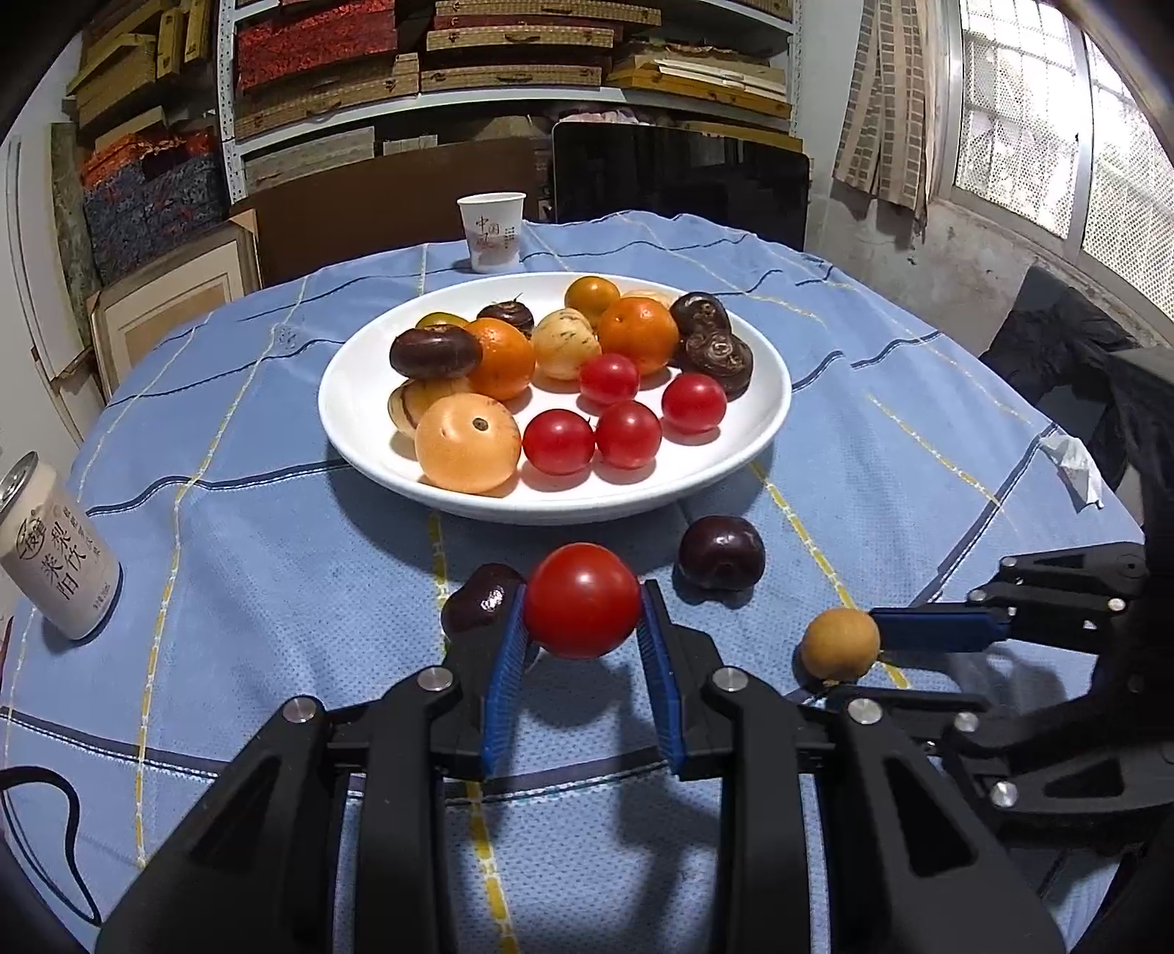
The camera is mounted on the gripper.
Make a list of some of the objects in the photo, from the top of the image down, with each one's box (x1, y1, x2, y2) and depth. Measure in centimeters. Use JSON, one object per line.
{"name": "white paper cup", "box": [457, 192, 525, 273], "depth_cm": 40.1}
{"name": "white plate", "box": [318, 272, 792, 525], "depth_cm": 22.6}
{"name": "dark brown chestnut", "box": [670, 292, 732, 340], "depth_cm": 25.7}
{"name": "dark brown chestnut", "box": [477, 299, 535, 338], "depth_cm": 28.4}
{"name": "pale yellow round fruit", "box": [531, 308, 602, 381], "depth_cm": 23.3}
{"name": "dark brown chestnut", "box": [389, 324, 482, 380], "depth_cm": 17.8}
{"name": "dark brown chestnut", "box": [680, 330, 754, 399], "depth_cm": 23.4}
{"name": "dark brown chestnut", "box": [677, 515, 766, 591], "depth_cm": 15.5}
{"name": "dark brown chestnut", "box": [440, 563, 525, 639], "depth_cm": 13.7}

